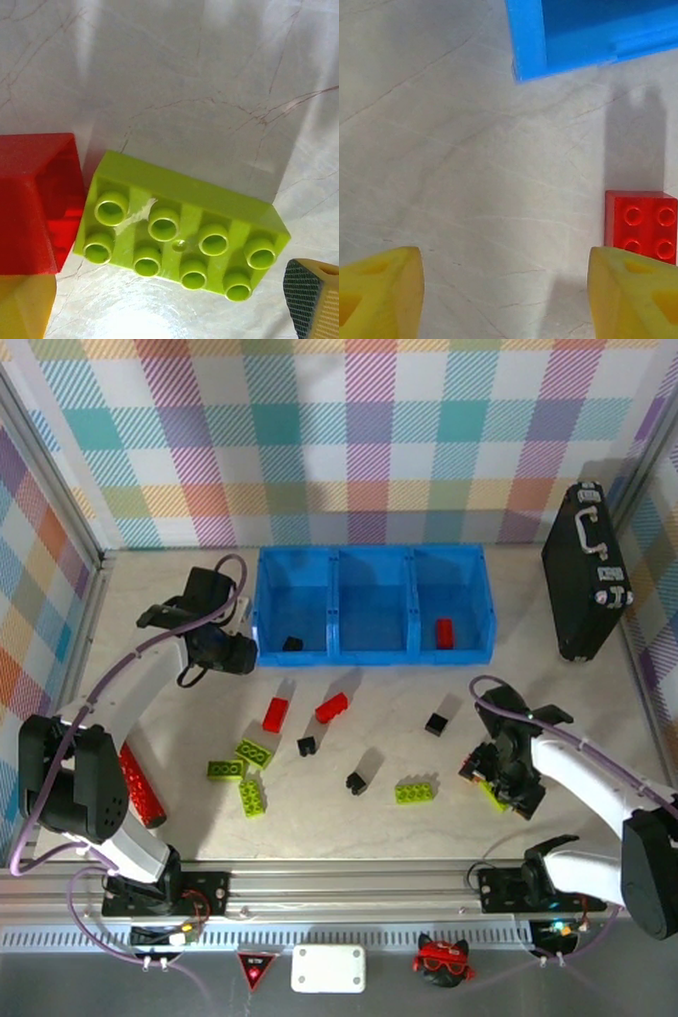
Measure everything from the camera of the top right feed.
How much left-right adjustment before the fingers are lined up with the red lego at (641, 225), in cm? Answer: right: 6.7cm
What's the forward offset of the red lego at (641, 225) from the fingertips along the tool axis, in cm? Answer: 8.7cm
